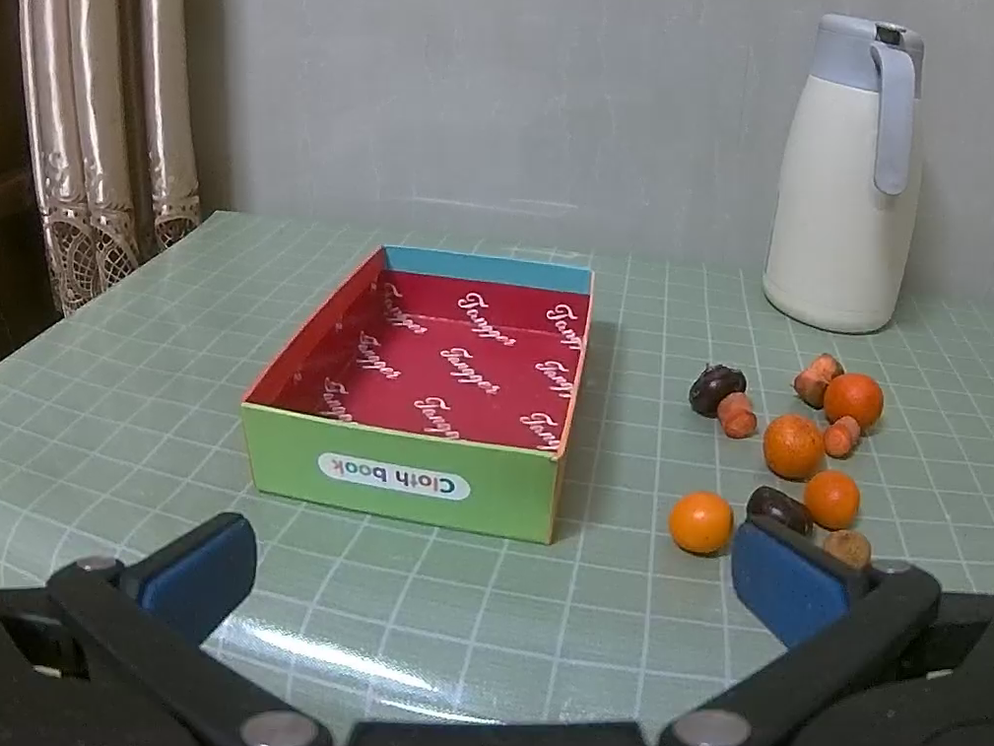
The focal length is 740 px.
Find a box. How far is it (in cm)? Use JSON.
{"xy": [420, 396], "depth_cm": 47.6}
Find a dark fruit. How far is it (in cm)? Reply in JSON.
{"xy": [721, 378], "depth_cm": 46.1}
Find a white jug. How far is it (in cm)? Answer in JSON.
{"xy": [852, 152], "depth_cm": 51.9}
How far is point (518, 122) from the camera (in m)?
0.73
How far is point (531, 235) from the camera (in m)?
0.78
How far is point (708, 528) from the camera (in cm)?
34.9
